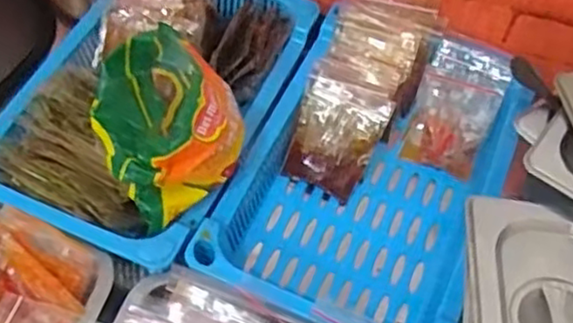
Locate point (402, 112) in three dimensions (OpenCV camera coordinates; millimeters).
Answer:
(107, -46, 633)

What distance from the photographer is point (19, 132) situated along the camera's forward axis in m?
0.560

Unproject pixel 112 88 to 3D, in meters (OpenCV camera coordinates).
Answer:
(-0.131, -0.055, 0.514)

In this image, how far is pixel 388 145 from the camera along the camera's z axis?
618 mm

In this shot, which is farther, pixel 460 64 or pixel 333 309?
pixel 460 64

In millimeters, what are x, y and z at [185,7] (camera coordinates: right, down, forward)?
(-93, -142, 631)

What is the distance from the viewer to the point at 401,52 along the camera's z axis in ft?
1.967

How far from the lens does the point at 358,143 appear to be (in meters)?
0.576

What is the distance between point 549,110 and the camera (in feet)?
1.713

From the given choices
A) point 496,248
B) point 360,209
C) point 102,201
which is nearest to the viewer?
point 496,248

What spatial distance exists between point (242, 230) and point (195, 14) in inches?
8.55

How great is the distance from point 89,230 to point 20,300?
0.222 feet

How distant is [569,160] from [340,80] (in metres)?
0.193

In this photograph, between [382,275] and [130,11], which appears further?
[130,11]

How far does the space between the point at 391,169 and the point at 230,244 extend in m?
0.164

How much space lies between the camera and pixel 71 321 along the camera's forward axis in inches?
18.59

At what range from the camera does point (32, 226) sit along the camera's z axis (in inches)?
19.67

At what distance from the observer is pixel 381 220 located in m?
0.581

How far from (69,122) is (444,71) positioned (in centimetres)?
33.1

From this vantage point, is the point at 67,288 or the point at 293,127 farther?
the point at 293,127

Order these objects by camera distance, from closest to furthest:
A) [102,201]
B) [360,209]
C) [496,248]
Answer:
[496,248] → [102,201] → [360,209]

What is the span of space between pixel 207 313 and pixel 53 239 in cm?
12.5

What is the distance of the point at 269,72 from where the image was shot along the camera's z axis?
0.609 meters
